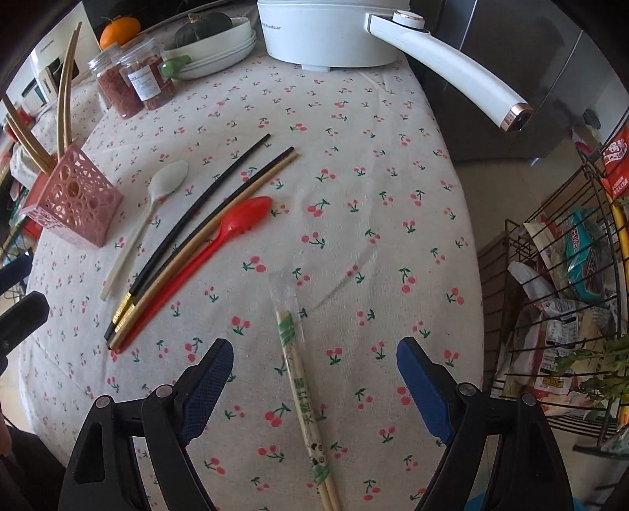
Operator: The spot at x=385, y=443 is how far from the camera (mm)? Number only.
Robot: 128
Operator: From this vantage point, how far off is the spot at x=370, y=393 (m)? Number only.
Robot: 0.142
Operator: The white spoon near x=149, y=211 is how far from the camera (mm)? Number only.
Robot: 186
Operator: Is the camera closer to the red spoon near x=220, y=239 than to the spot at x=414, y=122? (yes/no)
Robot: Yes.
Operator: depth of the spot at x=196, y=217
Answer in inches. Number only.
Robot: 7.3
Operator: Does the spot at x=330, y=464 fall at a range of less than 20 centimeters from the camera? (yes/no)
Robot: Yes.
